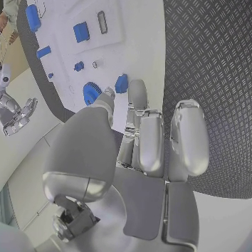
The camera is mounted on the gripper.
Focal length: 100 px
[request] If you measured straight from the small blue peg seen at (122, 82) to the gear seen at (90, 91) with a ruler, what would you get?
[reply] 3.4 inches
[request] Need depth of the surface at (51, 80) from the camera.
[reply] 10.2 inches
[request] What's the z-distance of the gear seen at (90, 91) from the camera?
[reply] 7.2 inches
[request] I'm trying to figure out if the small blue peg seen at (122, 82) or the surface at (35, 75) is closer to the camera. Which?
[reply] the small blue peg seen at (122, 82)
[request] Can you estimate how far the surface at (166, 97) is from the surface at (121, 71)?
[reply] 2.9 inches
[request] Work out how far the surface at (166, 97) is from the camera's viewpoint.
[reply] 5.2 inches
